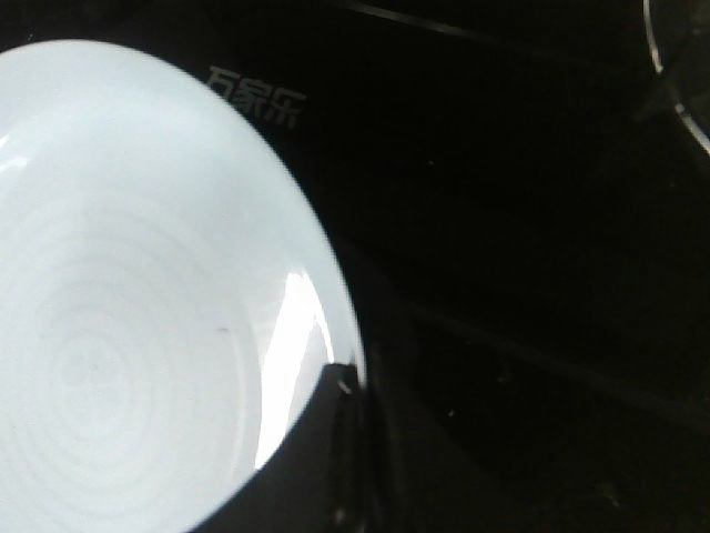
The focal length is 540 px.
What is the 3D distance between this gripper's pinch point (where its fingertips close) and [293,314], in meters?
0.029

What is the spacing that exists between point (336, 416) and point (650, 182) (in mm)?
151

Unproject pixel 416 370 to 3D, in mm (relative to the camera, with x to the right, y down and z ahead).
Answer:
(23, 41, 191)

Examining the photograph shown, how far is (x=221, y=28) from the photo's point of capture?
0.755ft

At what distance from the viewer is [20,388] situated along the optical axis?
0.149 metres

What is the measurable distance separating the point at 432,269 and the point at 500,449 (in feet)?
0.210

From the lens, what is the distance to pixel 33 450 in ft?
0.484

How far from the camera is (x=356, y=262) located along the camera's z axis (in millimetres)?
203

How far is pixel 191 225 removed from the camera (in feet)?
0.461

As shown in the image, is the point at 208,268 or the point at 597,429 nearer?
the point at 208,268

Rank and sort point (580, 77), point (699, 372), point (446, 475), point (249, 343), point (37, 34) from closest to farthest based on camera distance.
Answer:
point (446, 475)
point (249, 343)
point (699, 372)
point (580, 77)
point (37, 34)

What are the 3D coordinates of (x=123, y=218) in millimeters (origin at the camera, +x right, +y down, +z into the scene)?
(-60, -9, 145)

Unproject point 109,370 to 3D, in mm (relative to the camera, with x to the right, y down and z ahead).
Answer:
(-63, 30, 144)

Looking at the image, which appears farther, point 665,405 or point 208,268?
point 665,405

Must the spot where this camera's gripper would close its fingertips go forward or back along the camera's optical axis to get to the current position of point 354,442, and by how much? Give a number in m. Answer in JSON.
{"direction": "back", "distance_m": 0.033}

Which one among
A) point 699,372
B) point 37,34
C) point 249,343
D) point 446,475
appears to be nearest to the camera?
point 446,475

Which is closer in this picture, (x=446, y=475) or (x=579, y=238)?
(x=446, y=475)

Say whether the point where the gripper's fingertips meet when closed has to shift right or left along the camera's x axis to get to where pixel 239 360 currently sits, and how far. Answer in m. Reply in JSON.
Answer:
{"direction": "left", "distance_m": 0.031}

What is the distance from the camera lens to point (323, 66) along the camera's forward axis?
0.217m

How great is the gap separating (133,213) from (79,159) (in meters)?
0.021

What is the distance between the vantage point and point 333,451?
8.0cm

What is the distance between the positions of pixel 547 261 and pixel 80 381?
0.489ft

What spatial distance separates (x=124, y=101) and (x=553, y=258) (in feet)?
0.465

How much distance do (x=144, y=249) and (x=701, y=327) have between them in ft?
0.559

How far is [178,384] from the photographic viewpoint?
0.458ft

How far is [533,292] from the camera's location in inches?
7.40

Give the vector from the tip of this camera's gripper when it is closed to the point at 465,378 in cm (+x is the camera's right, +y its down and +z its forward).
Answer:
(3.6, 1.1, 7.1)
